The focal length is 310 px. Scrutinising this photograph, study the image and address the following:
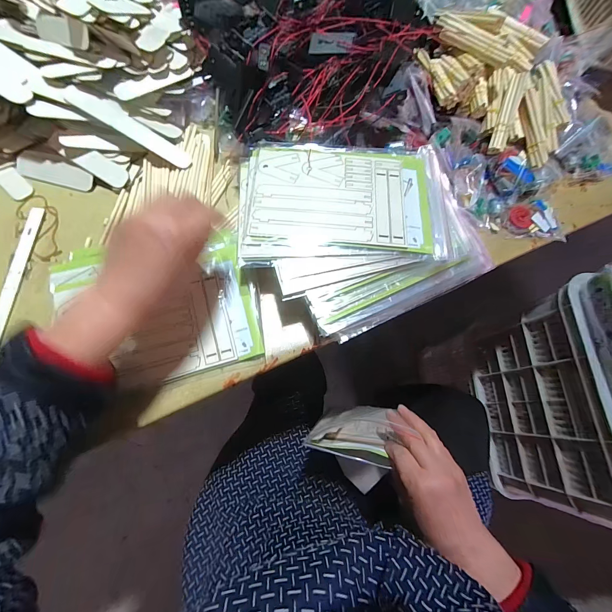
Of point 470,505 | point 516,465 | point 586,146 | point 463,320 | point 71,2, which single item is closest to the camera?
point 470,505

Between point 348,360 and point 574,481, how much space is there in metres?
0.591

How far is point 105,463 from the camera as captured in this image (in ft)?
2.838

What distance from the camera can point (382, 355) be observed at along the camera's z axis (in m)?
0.980

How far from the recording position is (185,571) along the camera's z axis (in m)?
0.405

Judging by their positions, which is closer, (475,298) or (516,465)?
(516,465)

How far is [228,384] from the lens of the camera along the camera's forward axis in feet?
1.123

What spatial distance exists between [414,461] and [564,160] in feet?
1.634

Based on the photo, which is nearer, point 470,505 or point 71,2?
point 470,505

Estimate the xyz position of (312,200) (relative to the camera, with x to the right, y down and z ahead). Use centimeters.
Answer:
(0.8, -12.4, 36.3)

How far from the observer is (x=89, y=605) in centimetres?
78.7

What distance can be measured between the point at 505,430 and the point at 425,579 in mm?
573

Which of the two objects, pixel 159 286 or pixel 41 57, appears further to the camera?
pixel 41 57

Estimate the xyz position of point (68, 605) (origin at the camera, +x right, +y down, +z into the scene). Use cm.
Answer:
(-59.4, 75.1, 77.2)

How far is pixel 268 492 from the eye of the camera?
0.448m

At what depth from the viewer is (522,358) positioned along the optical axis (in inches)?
25.07

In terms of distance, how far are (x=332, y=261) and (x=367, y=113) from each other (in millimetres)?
202

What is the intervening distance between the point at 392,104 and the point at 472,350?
2.217 ft

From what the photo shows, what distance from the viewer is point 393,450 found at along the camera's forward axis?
349 mm

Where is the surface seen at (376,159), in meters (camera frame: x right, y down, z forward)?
(0.089, -0.184, 0.388)

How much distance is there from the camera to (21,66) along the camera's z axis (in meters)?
0.372

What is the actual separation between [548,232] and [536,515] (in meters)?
1.176

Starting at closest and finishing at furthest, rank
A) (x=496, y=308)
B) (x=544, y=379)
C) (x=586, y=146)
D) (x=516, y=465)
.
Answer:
(x=586, y=146) → (x=544, y=379) → (x=516, y=465) → (x=496, y=308)
